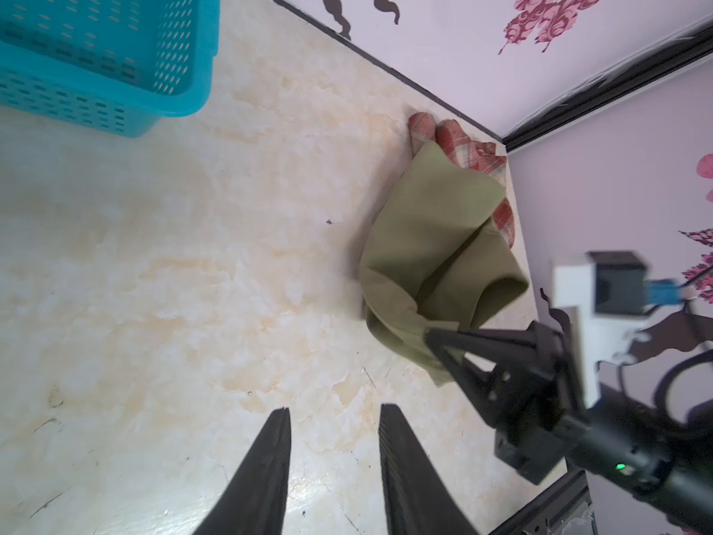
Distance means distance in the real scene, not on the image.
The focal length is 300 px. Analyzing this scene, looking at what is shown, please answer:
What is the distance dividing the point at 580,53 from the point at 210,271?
0.81 metres

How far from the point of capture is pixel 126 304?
0.23 metres

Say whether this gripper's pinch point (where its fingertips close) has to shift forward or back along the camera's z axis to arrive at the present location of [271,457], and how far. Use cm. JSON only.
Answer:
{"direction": "back", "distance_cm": 2.5}

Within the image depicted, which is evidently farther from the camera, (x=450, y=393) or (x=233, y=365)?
(x=450, y=393)

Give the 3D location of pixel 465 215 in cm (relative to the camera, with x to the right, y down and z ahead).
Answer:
(13.3, -6.1, 37.9)

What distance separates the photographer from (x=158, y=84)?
0.831 feet

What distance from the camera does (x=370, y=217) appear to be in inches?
17.22

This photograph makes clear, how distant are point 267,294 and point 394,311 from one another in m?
0.14

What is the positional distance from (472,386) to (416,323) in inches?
2.59

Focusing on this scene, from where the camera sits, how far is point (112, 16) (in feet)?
0.83

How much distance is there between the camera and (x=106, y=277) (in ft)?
0.75

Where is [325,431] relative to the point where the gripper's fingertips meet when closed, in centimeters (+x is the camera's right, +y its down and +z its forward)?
(-2.7, 12.0, 23.5)

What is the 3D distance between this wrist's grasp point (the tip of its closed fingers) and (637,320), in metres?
0.20

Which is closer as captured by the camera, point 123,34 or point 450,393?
point 123,34

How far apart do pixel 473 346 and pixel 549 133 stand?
76.6 centimetres

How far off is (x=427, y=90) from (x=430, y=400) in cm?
58.2

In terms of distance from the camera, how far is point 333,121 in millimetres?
426

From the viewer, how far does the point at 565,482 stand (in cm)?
64.5

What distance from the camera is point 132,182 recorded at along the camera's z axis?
0.25 meters

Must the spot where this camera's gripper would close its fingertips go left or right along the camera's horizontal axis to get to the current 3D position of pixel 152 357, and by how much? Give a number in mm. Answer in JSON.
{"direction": "left", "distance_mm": 165}

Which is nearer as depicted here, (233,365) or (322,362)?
(233,365)

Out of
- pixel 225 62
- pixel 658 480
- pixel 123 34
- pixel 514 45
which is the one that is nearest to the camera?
pixel 658 480

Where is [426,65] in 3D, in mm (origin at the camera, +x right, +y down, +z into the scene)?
(137, -377, 594)

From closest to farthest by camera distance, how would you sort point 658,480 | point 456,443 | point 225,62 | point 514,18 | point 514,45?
point 658,480, point 225,62, point 456,443, point 514,18, point 514,45

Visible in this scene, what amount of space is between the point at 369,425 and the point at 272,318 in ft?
0.56

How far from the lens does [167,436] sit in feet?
0.78

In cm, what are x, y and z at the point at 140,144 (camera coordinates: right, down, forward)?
(-20.3, -10.8, 25.9)
